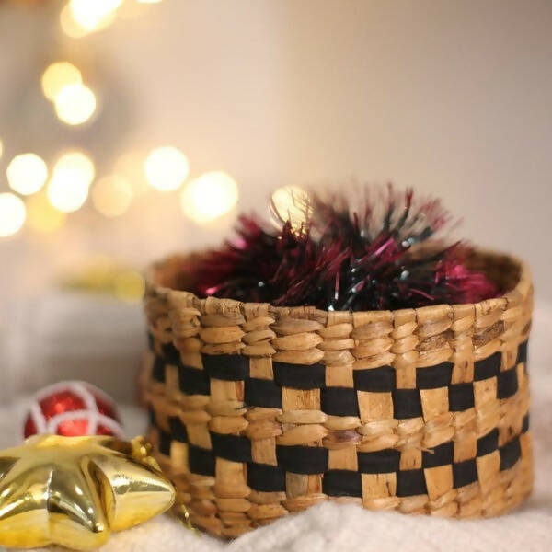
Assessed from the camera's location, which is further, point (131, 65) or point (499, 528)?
point (131, 65)

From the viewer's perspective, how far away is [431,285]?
0.55m

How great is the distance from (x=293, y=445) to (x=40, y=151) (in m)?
0.70

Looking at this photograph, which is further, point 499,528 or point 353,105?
point 353,105

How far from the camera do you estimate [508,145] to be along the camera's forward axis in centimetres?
96

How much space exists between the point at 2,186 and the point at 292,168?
446mm

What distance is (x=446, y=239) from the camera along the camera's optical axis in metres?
0.66

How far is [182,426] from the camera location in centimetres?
53

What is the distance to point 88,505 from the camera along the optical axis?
439 mm

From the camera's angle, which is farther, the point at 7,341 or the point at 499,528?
the point at 7,341

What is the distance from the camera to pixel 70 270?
105cm

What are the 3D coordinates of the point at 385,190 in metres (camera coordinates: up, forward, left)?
(0.12, 0.96, -0.15)

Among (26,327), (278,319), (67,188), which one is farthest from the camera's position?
(67,188)

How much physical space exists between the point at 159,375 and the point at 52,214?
22.3 inches

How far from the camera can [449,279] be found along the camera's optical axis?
56cm

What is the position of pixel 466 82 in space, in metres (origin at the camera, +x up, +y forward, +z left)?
(0.27, 0.95, -0.26)

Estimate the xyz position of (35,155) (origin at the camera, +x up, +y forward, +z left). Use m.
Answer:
(0.18, 1.01, 0.35)

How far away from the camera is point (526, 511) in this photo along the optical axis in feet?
1.79

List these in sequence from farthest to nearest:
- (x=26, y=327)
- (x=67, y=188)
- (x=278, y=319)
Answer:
(x=67, y=188) → (x=26, y=327) → (x=278, y=319)

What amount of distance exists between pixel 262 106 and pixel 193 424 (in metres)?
0.72

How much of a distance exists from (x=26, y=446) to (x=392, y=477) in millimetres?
259

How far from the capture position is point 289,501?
1.61 feet

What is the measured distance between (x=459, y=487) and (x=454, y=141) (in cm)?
60
